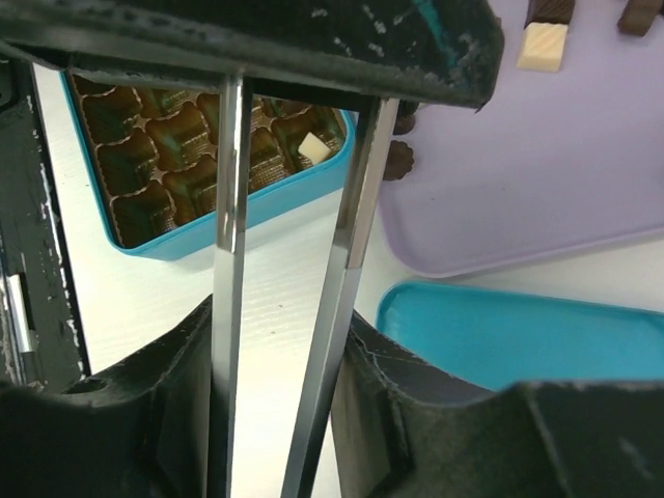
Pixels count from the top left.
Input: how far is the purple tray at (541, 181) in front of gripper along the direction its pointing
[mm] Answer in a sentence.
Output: That'd be 140 millimetres.
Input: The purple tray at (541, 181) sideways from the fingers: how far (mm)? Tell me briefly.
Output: Best guess: 175 millimetres right.
